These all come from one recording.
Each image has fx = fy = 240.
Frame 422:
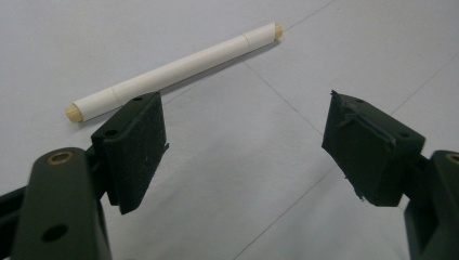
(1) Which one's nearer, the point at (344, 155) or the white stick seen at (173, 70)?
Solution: The point at (344, 155).
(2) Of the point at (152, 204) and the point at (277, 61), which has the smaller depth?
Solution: The point at (152, 204).
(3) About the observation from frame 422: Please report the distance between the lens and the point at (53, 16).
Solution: 18.3cm.
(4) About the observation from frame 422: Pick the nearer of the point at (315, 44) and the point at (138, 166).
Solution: The point at (138, 166).
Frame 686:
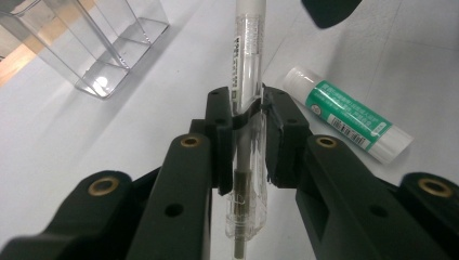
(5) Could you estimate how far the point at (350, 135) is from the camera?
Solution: 16.9cm.
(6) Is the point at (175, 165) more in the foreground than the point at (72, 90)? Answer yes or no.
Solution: Yes.
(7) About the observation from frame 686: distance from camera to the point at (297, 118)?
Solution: 8.7cm.
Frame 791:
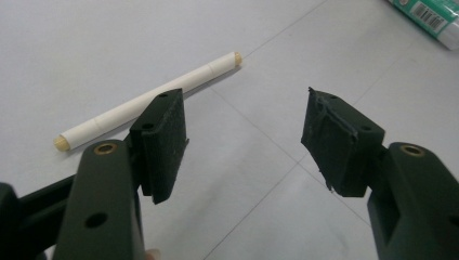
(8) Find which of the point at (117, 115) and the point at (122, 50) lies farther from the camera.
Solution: The point at (122, 50).
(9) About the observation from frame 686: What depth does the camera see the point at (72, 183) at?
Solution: 20.5cm.
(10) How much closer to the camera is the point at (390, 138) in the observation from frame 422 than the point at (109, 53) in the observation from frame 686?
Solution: 16.2cm.
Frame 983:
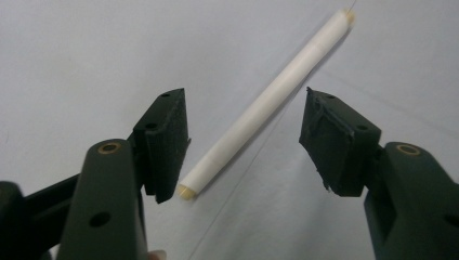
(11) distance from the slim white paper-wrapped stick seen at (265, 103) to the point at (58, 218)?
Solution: 10.8cm.
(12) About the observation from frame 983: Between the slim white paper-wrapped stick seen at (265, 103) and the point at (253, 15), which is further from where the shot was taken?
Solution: The point at (253, 15).
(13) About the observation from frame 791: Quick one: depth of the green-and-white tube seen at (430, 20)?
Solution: 20.2cm.
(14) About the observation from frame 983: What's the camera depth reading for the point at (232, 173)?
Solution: 14.3cm.
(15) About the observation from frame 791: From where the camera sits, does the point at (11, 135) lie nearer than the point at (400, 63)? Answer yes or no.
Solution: Yes.
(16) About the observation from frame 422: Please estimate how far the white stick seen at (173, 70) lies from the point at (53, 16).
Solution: 12.0cm.
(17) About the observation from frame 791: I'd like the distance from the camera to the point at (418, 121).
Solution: 17.0cm.
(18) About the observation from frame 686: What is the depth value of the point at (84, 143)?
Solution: 22.5cm.
